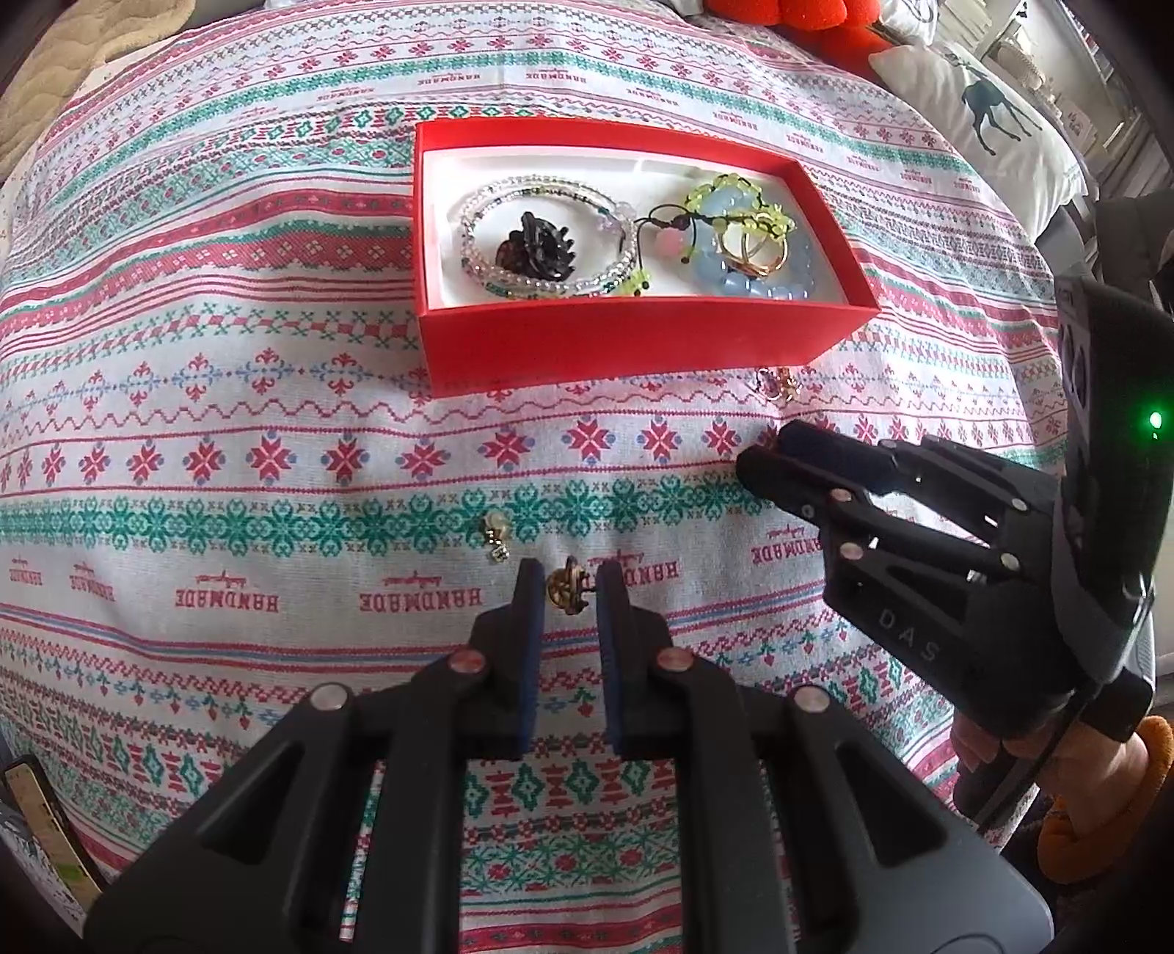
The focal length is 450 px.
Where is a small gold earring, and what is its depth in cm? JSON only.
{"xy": [566, 587], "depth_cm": 14.5}
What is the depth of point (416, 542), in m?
0.142
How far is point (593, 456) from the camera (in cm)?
16.0
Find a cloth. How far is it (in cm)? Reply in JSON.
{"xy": [219, 456], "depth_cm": 12.5}
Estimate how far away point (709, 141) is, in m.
0.157
